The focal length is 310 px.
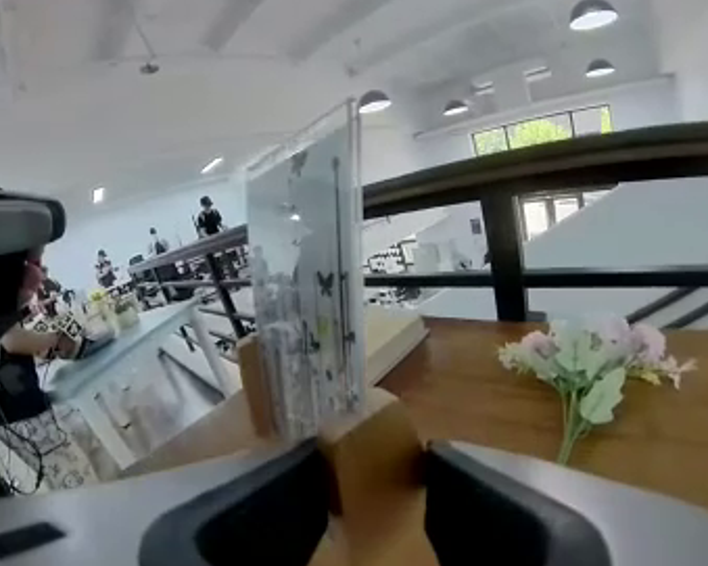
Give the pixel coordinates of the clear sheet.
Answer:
[305,287]

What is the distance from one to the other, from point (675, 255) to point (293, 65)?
5.643 meters

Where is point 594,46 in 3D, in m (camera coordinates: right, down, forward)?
(4.147, -4.227, 3.855)

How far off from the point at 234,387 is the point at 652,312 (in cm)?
246.5

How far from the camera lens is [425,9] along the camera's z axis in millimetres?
3656

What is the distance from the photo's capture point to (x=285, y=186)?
10.3 cm

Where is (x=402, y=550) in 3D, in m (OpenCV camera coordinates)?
(0.036, 0.227, 0.218)

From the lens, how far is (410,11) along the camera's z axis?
3.682 metres

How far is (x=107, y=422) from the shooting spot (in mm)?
931

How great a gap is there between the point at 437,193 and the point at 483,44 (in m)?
5.962

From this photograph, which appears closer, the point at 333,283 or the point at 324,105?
the point at 333,283

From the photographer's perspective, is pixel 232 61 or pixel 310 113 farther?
pixel 310 113

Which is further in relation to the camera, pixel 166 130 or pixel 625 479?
pixel 166 130

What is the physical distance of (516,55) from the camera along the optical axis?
4.605 metres

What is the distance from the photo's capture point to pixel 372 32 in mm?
4110

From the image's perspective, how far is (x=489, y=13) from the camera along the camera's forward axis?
3.646 meters

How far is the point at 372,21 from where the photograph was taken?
385.6cm

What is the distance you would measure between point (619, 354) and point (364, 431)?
0.350 meters
